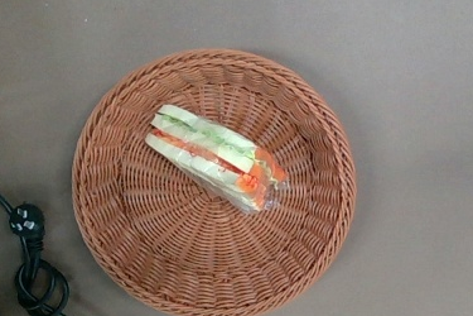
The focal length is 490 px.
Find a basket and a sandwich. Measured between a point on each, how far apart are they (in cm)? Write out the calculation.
Basket: pixel (121, 244), depth ≈ 54.0 cm
Sandwich: pixel (218, 157), depth ≈ 43.4 cm
Offset across the image ≈ 14.6 cm
Depth offset = 54.0 - 43.4 = 10.6 cm
Total distance = √(offset across the image² + depth offset²) = √(14.6² + 10.6²) = 18.0 cm
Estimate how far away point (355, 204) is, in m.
0.571
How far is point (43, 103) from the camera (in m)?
0.530
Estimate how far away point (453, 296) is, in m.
0.607
